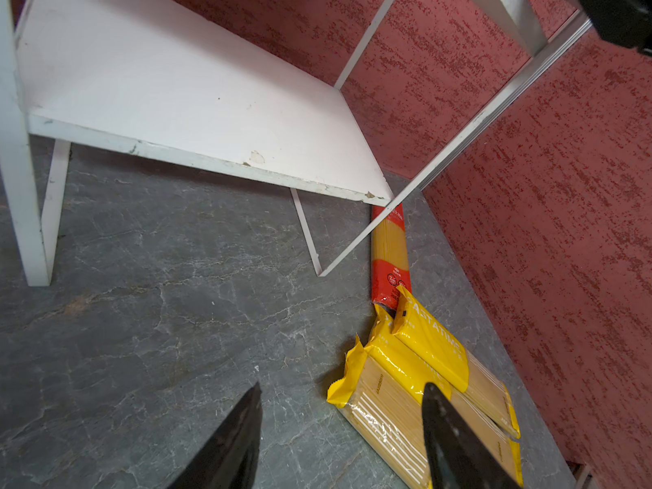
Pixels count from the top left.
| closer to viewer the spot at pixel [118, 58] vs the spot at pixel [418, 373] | the spot at pixel [118, 58] |
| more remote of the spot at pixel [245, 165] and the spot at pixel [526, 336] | the spot at pixel [526, 336] |
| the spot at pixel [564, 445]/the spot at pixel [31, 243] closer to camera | the spot at pixel [31, 243] |
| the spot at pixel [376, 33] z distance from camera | 0.488 metres |
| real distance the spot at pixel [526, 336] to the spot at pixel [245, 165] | 0.716 metres |
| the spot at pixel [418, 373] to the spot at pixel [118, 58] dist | 0.430 metres |
